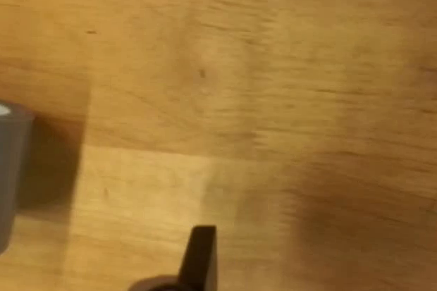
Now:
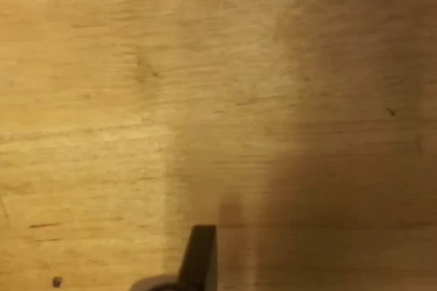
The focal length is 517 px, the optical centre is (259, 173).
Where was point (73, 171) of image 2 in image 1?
out of view
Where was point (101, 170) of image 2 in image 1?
out of view
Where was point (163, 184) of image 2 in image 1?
out of view
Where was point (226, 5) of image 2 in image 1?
out of view
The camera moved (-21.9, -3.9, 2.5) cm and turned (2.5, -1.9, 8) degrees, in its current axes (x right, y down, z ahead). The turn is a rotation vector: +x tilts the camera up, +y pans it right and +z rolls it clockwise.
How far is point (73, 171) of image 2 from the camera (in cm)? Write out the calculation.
Match in image 1: out of view, so can't triangulate
Depth by eye ≈ 20.8 cm
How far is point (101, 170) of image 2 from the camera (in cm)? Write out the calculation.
Match in image 1: out of view, so can't triangulate
Depth by eye ≈ 20.6 cm
